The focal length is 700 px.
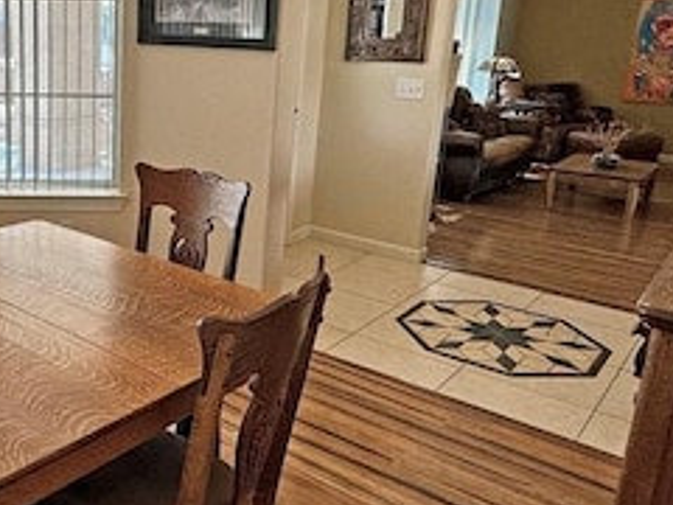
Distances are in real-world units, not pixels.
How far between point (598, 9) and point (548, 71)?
92 centimetres

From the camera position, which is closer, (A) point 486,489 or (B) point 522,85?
(A) point 486,489

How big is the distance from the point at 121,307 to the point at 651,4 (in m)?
9.67

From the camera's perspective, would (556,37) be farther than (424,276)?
Yes

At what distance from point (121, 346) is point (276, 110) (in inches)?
72.5

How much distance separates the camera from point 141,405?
1317 millimetres

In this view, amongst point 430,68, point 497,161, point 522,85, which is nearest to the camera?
point 430,68

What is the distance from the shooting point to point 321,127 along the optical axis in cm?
516

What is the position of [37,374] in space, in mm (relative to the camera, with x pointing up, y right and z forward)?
(-258, -612, 1360)

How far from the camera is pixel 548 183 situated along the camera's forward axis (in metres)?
7.19

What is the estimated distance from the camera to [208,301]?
1.84m

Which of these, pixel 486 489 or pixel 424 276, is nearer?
pixel 486 489

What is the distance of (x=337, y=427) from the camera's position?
2.82m

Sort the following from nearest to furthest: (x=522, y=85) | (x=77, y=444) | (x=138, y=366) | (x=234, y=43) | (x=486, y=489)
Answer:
(x=77, y=444)
(x=138, y=366)
(x=486, y=489)
(x=234, y=43)
(x=522, y=85)

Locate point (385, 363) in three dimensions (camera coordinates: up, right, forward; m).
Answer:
(-0.49, 0.17, 3.43)

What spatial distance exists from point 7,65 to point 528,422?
2813mm

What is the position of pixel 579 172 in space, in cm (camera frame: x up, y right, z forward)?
(71, 190, 692)

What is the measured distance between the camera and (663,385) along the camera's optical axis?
165 centimetres

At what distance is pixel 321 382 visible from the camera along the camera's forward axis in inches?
124

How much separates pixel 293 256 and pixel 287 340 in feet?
11.9

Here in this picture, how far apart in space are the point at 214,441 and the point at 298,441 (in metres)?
1.51

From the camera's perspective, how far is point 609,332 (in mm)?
4153

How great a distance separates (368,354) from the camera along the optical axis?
3488mm
